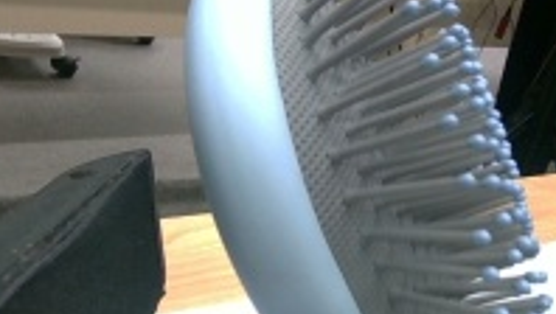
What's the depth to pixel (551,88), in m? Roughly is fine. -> 1.3 m.
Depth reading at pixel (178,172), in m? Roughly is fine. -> 1.5 m.
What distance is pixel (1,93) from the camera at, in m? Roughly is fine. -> 1.7 m.
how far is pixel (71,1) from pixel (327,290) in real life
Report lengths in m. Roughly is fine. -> 1.3 m.
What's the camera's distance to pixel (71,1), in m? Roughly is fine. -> 1.3 m.
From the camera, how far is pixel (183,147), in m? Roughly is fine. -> 1.6 m.
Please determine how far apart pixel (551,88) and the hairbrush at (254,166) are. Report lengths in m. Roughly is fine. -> 1.4 m.
